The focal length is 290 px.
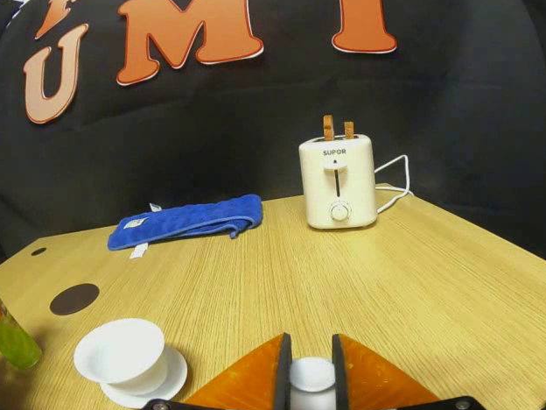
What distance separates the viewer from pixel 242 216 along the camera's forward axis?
606 millimetres

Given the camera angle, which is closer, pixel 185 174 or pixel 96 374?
pixel 96 374

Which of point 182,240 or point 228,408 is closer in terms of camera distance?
point 228,408

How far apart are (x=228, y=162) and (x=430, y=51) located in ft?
2.218

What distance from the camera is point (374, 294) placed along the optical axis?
11.14 inches

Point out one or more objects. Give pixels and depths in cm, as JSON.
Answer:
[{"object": "wooden table", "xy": [445, 296], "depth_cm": 24.4}, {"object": "cream toaster", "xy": [339, 182], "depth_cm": 47.6}, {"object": "folded blue towel", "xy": [187, 222], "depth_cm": 60.4}, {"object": "dark round coaster", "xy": [74, 300], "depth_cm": 34.9}, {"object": "teacup", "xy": [120, 349], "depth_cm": 17.5}, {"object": "white lid", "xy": [311, 397], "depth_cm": 9.5}]

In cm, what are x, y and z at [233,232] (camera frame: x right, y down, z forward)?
(-8.1, 6.2, 55.8)

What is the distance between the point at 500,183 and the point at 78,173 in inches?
48.35

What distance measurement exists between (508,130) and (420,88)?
0.285 m

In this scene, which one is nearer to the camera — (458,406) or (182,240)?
(458,406)

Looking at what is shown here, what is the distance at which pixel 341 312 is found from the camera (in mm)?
266

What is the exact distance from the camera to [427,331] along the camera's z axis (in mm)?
202

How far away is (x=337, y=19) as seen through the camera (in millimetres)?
577

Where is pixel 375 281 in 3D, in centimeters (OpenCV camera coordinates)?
(12.3, 10.5, 31.0)

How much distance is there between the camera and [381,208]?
1.859 feet

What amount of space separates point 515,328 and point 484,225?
24.23 inches

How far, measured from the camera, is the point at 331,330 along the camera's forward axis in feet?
0.783

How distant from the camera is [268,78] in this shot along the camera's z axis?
2.143 feet
